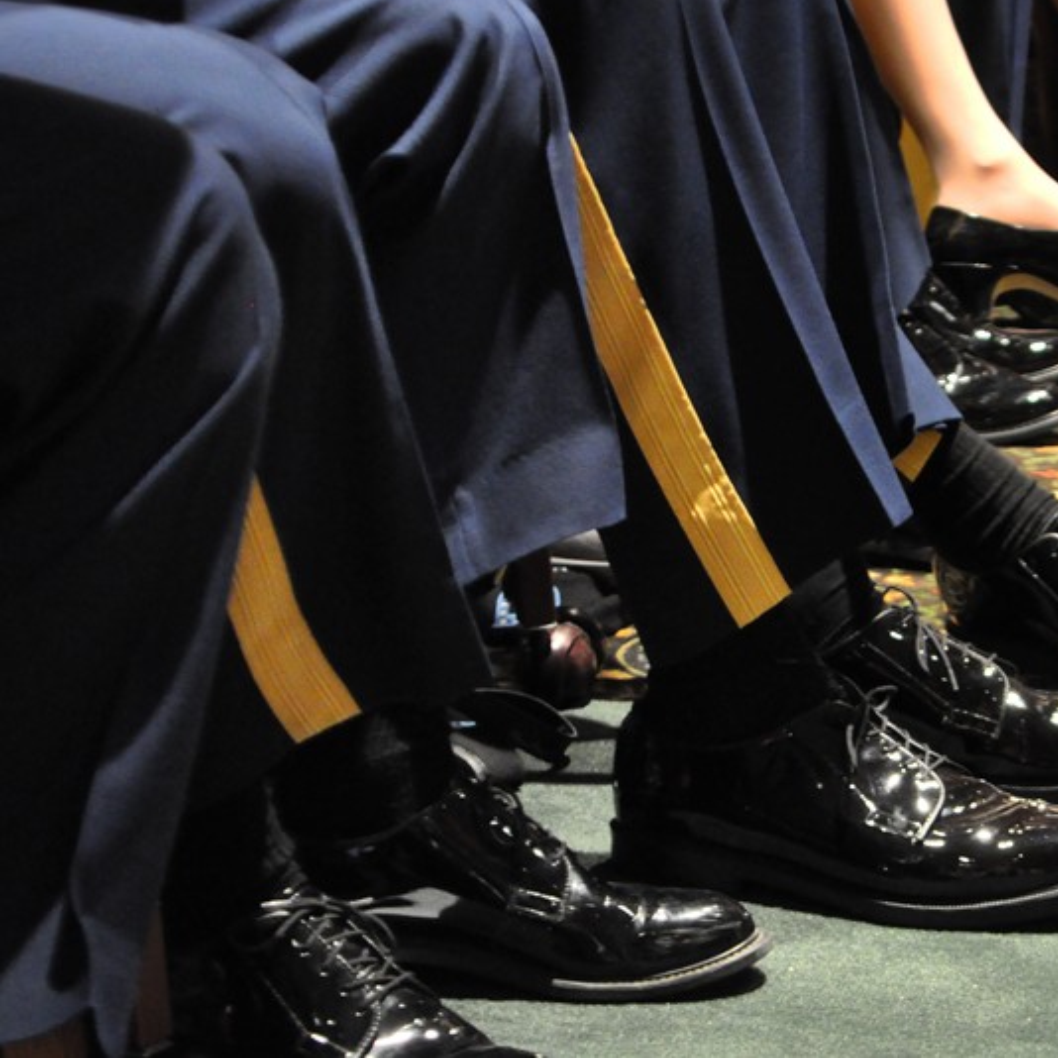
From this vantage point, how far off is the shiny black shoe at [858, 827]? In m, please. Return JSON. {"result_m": 2.15}
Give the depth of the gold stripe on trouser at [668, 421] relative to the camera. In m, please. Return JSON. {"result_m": 2.12}
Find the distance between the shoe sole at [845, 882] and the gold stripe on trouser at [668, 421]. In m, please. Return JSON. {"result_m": 0.28}
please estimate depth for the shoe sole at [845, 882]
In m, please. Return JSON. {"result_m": 2.16}
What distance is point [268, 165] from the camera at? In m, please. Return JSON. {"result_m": 1.88}
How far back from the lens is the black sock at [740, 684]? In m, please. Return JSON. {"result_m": 2.17}
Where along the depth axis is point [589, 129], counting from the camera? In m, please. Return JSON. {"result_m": 2.13}
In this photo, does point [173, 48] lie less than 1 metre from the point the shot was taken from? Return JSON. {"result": false}
